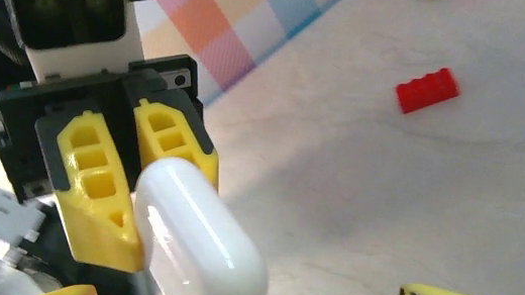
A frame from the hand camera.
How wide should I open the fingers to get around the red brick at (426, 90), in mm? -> Approximately 34 millimetres.
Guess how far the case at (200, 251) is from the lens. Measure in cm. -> Approximately 10.8 centimetres.
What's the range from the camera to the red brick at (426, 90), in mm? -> Approximately 449 millimetres.
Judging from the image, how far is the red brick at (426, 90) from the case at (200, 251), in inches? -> Approximately 16.5 inches.
